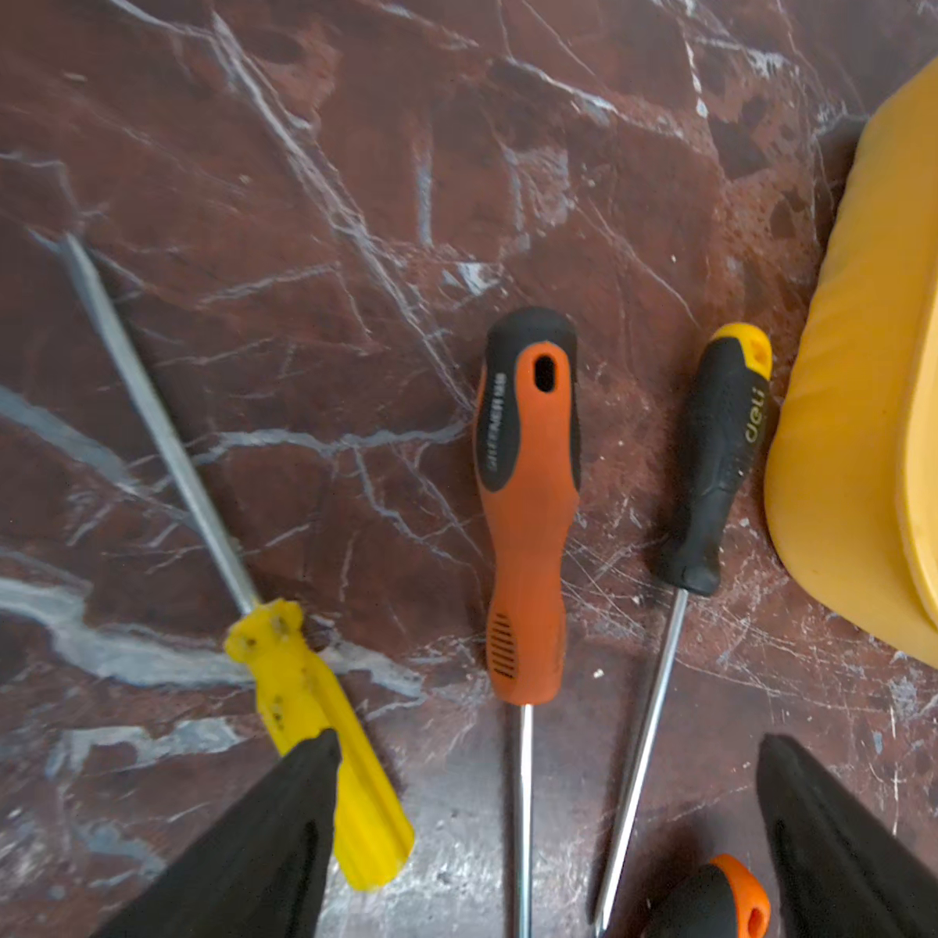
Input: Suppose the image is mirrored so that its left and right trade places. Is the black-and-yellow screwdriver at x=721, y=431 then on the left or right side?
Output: Left
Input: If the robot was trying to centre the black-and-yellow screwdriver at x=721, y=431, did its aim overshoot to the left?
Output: Yes
